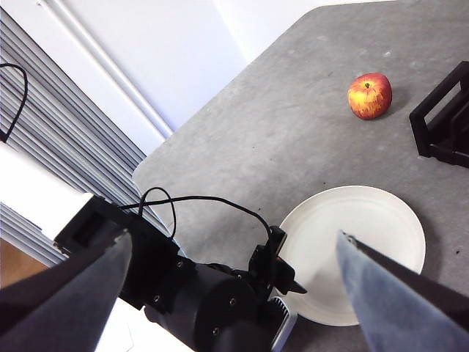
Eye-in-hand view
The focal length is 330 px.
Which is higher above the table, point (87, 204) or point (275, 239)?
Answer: point (87, 204)
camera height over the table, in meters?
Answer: 0.403
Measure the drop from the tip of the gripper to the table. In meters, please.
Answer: 0.307
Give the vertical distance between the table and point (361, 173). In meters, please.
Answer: 0.000
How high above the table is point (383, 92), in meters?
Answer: 0.049
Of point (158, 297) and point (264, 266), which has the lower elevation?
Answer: point (264, 266)
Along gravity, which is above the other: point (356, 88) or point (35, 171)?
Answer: point (35, 171)
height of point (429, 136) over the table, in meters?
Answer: 0.028
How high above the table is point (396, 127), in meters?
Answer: 0.000
